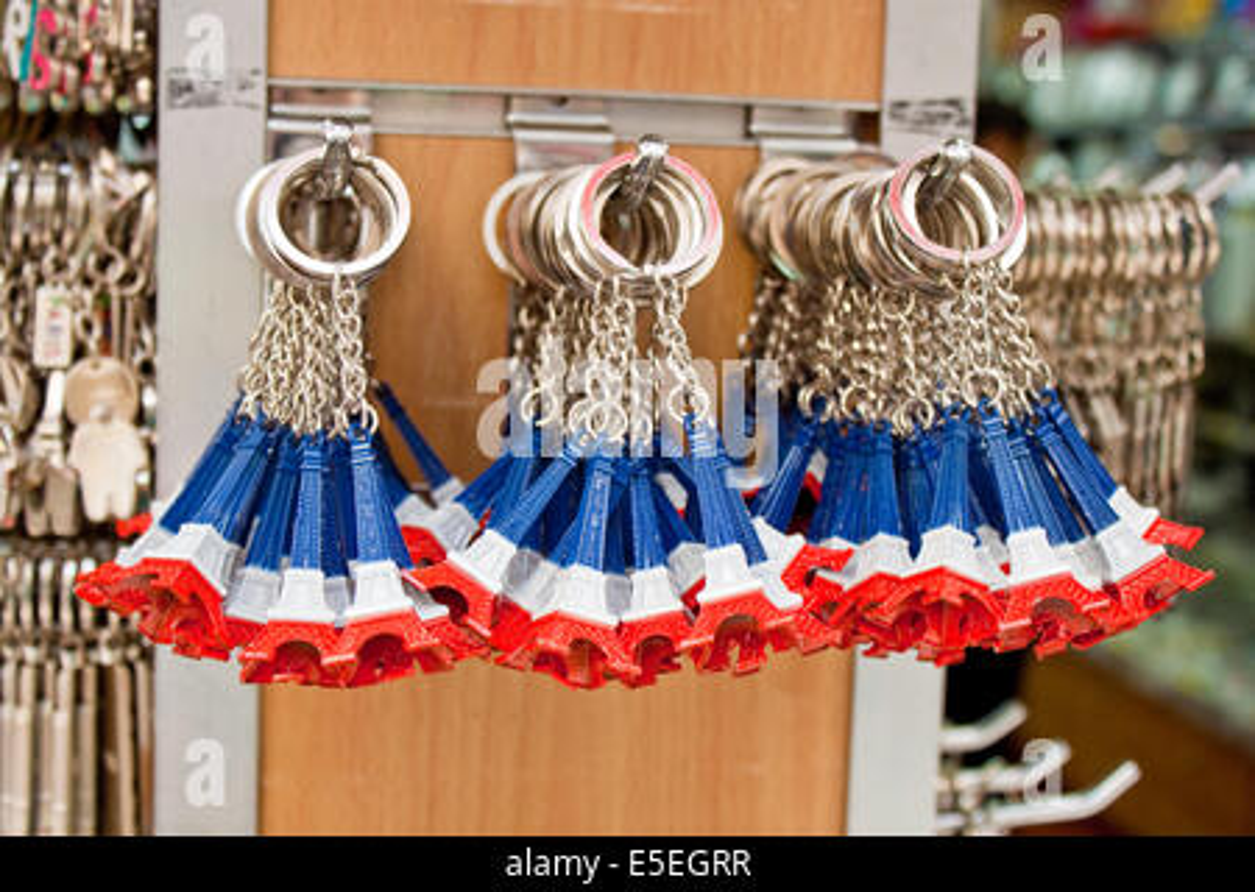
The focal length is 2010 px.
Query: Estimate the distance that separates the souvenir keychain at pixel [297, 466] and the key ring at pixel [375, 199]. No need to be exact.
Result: 55 mm
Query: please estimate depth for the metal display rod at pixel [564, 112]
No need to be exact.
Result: 457 mm
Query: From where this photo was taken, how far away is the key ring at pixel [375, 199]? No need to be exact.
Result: 396 mm
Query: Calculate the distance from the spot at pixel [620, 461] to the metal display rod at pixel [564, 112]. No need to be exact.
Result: 104 mm
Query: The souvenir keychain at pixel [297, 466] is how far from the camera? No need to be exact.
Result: 395 mm
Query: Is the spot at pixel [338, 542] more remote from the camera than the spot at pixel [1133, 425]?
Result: no
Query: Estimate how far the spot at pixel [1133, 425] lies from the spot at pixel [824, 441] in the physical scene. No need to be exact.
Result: 139 mm
